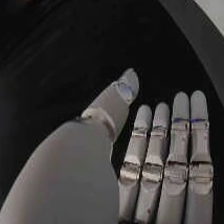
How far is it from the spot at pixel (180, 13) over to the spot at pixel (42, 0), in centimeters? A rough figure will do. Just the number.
122
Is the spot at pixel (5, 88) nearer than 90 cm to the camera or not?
nope
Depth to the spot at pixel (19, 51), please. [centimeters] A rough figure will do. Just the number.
124
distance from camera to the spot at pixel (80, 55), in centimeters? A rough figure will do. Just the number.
90
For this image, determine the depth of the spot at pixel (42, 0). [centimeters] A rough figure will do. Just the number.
106
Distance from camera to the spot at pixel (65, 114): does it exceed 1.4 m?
nope
